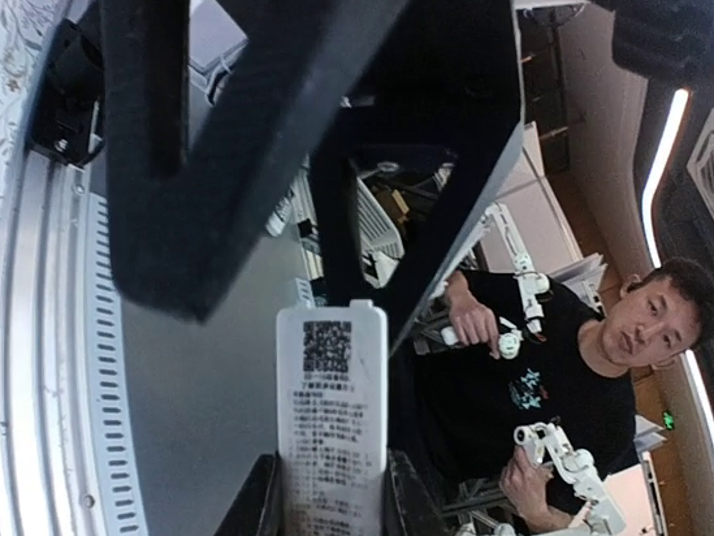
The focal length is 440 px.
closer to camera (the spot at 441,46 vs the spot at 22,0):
the spot at 441,46
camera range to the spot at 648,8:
0.068 meters
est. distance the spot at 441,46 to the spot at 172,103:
0.069 meters
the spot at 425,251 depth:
0.110 meters
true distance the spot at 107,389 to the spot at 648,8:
0.400 meters
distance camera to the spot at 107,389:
0.320 meters
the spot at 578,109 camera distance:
3.779 meters
